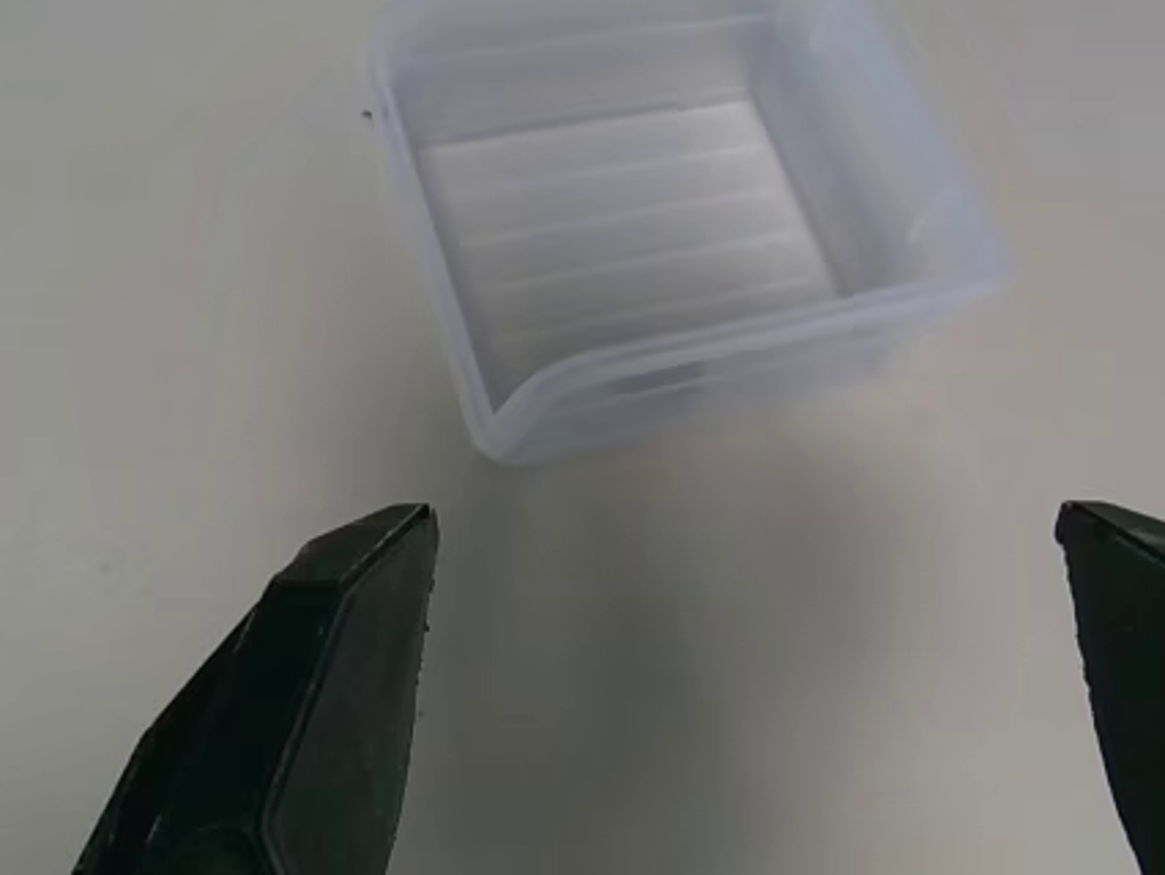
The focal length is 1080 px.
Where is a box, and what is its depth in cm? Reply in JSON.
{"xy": [706, 359], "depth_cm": 20.1}
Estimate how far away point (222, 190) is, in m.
0.231
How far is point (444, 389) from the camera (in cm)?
22.1
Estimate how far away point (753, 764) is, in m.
0.201
